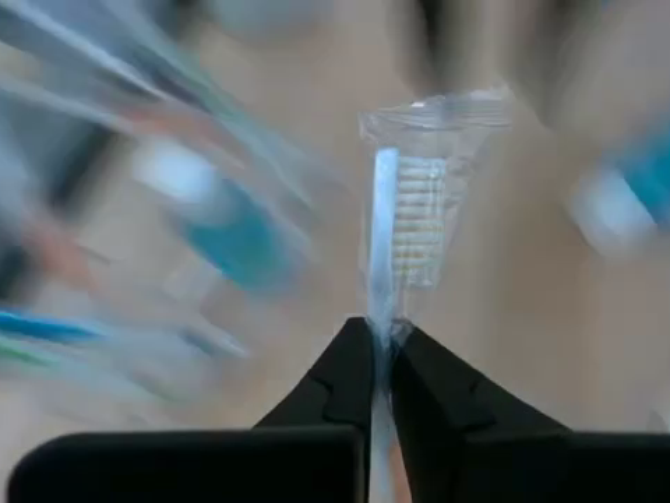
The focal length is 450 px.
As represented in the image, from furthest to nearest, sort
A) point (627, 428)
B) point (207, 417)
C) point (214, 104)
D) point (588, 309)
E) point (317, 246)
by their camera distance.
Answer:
point (214, 104), point (317, 246), point (207, 417), point (588, 309), point (627, 428)

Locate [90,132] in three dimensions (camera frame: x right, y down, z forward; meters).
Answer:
(-0.201, -0.098, 0.370)

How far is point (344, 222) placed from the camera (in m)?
0.262

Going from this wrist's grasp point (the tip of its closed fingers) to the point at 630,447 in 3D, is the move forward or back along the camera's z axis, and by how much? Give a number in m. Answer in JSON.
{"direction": "back", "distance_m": 0.075}

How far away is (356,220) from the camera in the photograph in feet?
0.856

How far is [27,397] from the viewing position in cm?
25.9

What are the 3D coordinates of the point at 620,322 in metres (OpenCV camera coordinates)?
(0.125, 0.031, 0.195)

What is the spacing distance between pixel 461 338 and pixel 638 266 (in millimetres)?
87

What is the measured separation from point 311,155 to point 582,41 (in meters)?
0.184

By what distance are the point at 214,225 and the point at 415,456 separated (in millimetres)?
148

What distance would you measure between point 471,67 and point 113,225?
0.264 meters

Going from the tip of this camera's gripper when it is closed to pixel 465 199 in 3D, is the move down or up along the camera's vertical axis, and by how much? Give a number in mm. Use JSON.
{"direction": "up", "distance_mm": 49}

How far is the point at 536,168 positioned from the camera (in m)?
0.245

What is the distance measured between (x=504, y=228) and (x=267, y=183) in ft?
0.488

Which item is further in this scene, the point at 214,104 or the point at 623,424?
the point at 214,104

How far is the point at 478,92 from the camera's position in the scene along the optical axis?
0.930ft

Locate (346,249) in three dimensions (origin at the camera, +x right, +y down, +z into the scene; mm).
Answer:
(7, -1, 253)

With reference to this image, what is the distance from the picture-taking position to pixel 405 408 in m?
0.085

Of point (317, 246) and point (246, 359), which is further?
point (317, 246)

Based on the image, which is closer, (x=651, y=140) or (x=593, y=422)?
(x=593, y=422)

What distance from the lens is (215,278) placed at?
0.267 m

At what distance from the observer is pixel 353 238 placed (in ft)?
0.835

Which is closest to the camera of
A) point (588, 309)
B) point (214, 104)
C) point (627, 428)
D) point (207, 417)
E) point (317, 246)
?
point (627, 428)

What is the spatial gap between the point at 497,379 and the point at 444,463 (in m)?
0.145

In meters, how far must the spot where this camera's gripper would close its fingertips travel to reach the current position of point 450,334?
0.114

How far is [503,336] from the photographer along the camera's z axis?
205 mm

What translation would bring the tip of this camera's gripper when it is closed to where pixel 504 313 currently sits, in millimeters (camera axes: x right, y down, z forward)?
(69, 9, 101)
